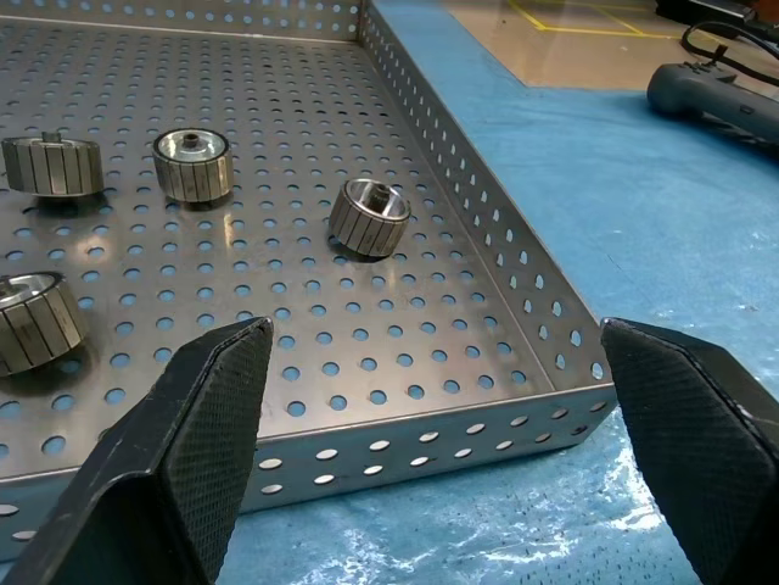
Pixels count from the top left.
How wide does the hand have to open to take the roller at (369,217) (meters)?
0.035 meters
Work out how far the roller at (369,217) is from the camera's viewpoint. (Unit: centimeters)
21.3 centimeters
